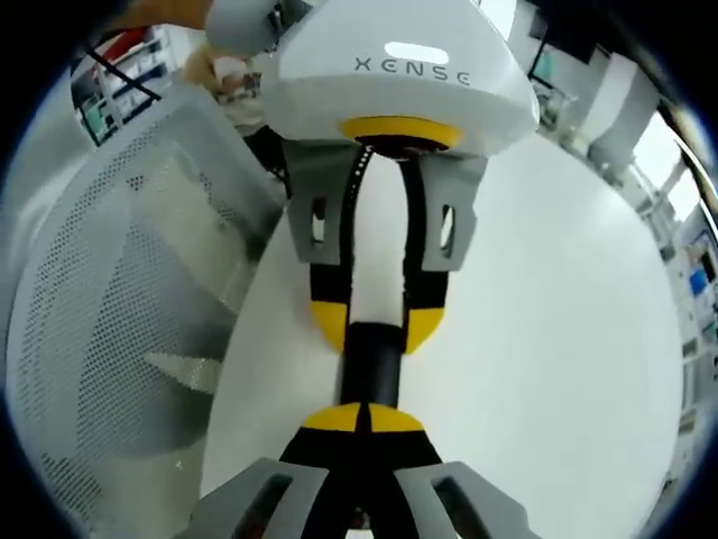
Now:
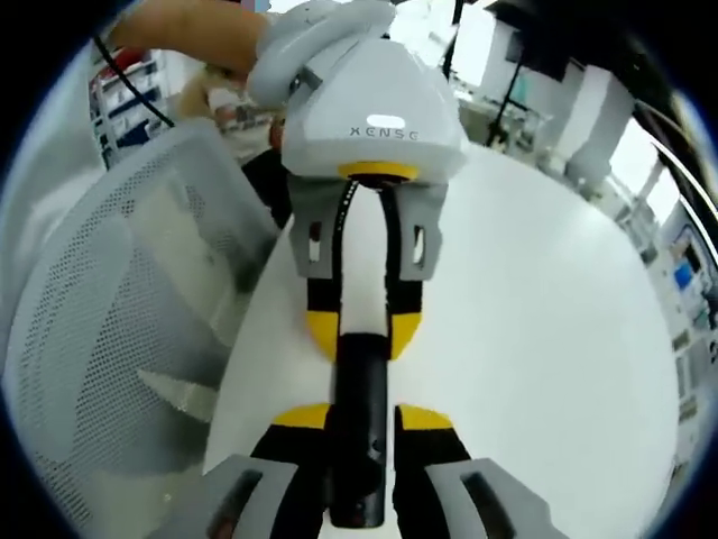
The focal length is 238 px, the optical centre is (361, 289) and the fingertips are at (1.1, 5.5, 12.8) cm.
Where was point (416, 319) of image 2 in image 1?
[438, 314]
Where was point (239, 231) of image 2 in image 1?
[240, 202]
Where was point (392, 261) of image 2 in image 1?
[412, 243]
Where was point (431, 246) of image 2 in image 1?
[462, 231]
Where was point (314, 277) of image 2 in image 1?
[318, 263]
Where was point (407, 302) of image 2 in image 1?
[429, 297]
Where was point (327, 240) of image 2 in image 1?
[333, 219]
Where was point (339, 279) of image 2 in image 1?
[349, 262]
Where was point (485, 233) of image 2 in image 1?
[512, 216]
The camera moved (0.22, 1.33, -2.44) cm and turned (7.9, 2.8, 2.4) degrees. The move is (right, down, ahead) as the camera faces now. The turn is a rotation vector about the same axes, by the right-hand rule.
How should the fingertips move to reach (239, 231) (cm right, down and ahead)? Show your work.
Match in image 1: (240, 202)
Lens distortion: too large to triangulate
Estimated depth ≈ 21.6 cm
Right of the camera ≈ -12.5 cm
Down from the camera ≈ -5.9 cm
Offset = (right, down, depth) - fingertips = (-12.5, -5.9, 21.6) - (1.1, 5.5, 12.8) = (-13.6, -11.4, 8.8) cm
Between the fingers? no
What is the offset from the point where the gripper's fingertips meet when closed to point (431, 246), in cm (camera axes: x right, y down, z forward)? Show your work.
Match in image 1: (462, 231)
Lens distortion: too large to triangulate
Estimated depth ≈ 14.1 cm
Right of the camera ≈ 4.3 cm
Down from the camera ≈ -2.6 cm
Offset = (right, down, depth) - fingertips = (4.3, -2.6, 14.1) - (1.1, 5.5, 12.8) = (3.2, -8.1, 1.3) cm
Between the fingers? no
